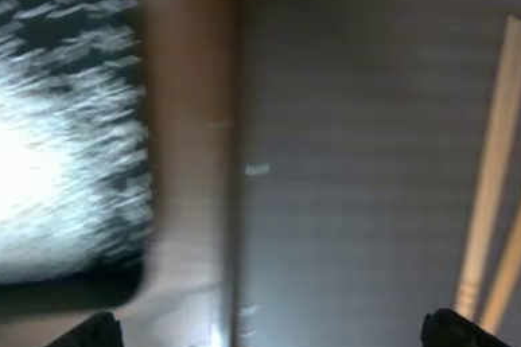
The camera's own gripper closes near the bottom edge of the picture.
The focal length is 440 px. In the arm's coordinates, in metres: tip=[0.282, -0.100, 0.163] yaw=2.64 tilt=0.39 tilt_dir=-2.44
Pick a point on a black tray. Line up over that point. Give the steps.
Black tray: at (372, 12)
Going straight down, the gripper lands at: (225, 209)
Error right in the image ≈ 0.087 m
Error up in the image ≈ 0.118 m
Image right, in the arm's axes = (cos(yaw), sin(yaw)) = (cos(2.64), sin(2.64)) = (-0.877, 0.481)
Image up, in the arm's axes = (-sin(yaw), cos(yaw)) = (-0.481, -0.877)
Move = error right · image right + error up · image up = 0.087 · (-0.877, 0.481) + 0.118 · (-0.481, -0.877) = (-0.133, -0.062) m
Goal = tip + move = (0.282, -0.100) + (-0.133, -0.062) = (0.149, -0.162) m
Distance to move = √((-0.133)² + (-0.062)²) = 0.147 m
Lined up already (within 0.02 m)? 0.147 ≥ 0.02, so no
